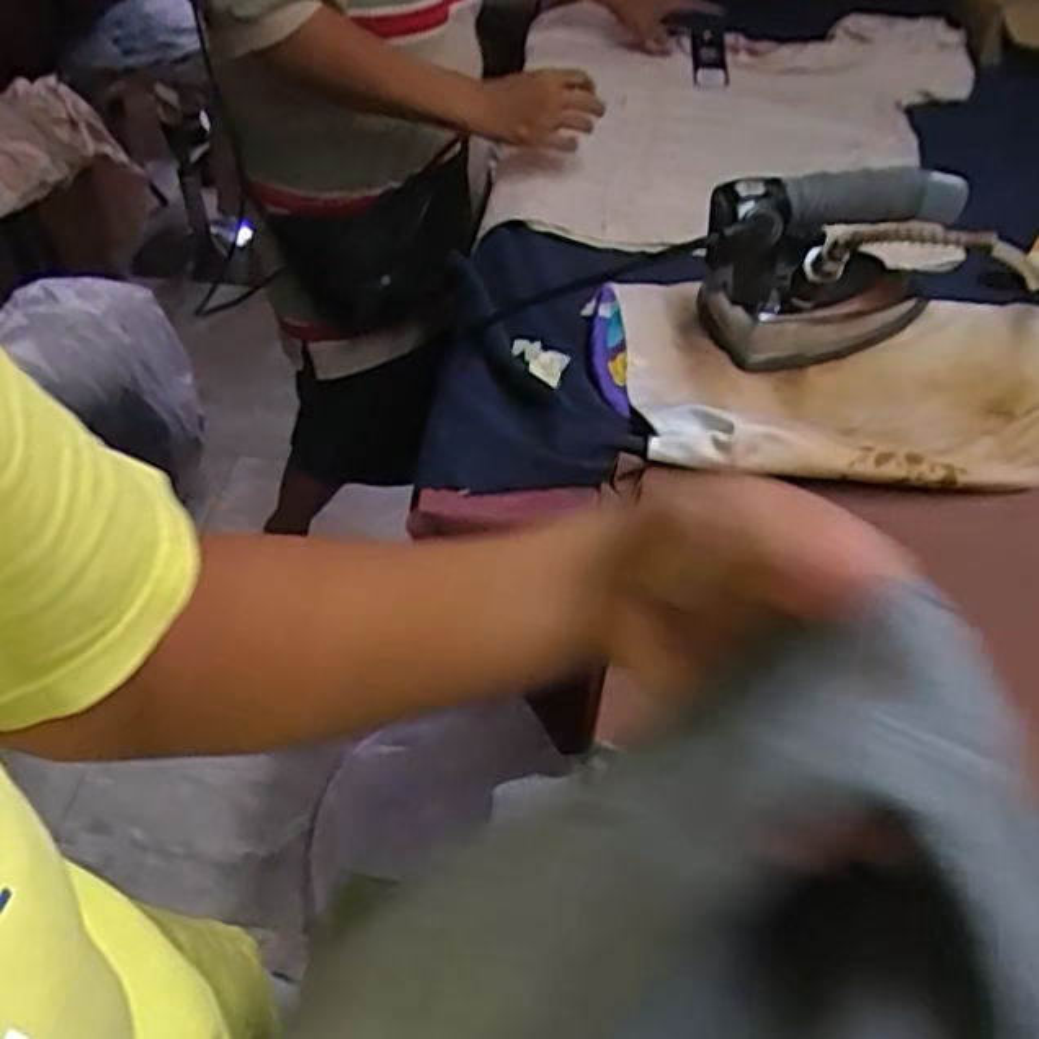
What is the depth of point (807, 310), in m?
0.70
